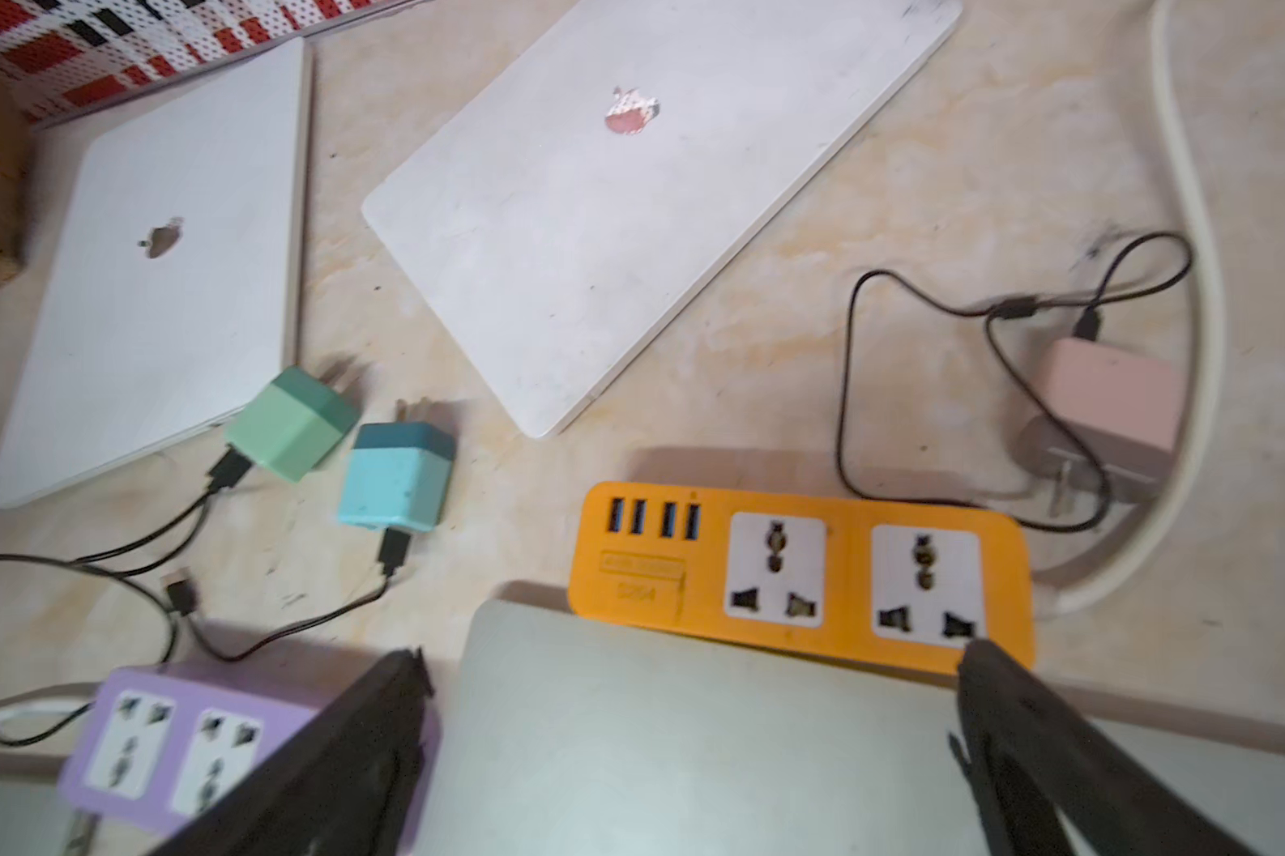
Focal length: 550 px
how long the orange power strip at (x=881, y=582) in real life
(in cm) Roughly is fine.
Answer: approx. 16cm
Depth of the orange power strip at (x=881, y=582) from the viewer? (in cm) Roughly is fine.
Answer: approx. 18cm
